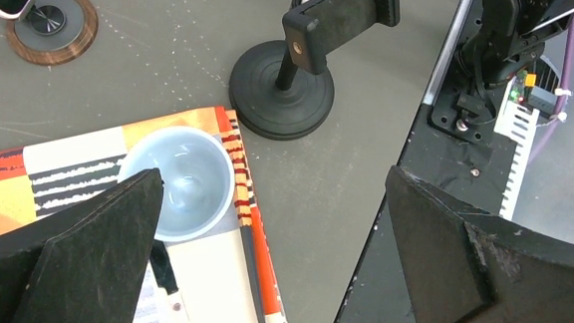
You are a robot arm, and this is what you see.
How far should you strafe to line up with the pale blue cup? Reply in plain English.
The sideways correction needed to align the end effector with the pale blue cup is 2.7 in left.

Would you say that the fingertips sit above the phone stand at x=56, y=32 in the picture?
No.

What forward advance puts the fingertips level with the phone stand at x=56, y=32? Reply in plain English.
Counting only the direction the gripper points, the phone stand at x=56, y=32 is ahead of the jaw tips by 10.1 in.

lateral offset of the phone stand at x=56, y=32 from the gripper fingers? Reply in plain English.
The arm's lateral step to align the jaws with the phone stand at x=56, y=32 is 9.0 in left.

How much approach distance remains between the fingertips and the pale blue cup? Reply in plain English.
The forward distance from the fingertips along the gripper's axis to the pale blue cup is 4.5 in.

